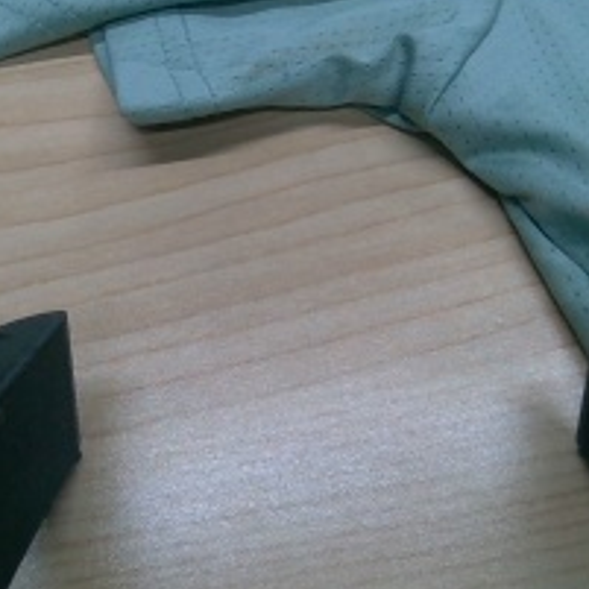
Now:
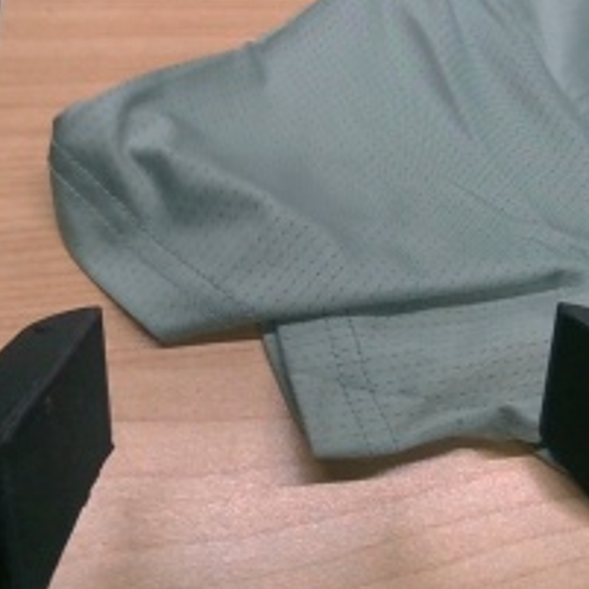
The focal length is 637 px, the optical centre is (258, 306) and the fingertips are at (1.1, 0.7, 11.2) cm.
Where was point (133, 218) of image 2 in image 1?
out of view
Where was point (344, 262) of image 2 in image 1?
out of view
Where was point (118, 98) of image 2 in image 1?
out of view
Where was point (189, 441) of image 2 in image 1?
[9, 141]
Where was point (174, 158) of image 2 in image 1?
out of view
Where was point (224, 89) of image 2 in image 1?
out of view
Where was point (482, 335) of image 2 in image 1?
[328, 22]
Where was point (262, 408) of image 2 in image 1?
[88, 108]
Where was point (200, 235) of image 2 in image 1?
out of view
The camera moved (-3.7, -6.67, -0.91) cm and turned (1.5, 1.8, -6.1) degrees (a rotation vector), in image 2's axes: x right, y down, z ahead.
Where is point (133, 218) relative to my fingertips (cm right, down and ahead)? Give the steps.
Same point in image 1: out of view, so can't triangulate
Estimated depth ≈ 16.0 cm
Right of the camera = (x - centre x) × depth / focal length = (133 - 258) × 16.0 / 637 = -3.1 cm
Down from the camera = (y - centre y) × depth / focal length = (218 - 306) × 16.0 / 637 = -2.2 cm
Offset = (right, down, depth) - fingertips = (-3.1, -2.2, 16.0) - (1.1, 0.7, 11.2) = (-4.2, -2.9, 4.8) cm
If I closed now, would that point be between the fingertips? no
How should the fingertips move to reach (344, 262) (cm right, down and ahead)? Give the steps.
Same point in image 1: out of view, so can't triangulate
Estimated depth ≈ 15.4 cm
Right of the camera = (x - centre x) × depth / focal length = (344 - 258) × 15.4 / 637 = 2.1 cm
Down from the camera = (y - centre y) × depth / focal length = (262 - 306) × 15.4 / 637 = -1.1 cm
Offset = (right, down, depth) - fingertips = (2.1, -1.1, 15.4) - (1.1, 0.7, 11.2) = (1.0, -1.8, 4.2) cm
If I closed now, would that point be between the fingertips? no
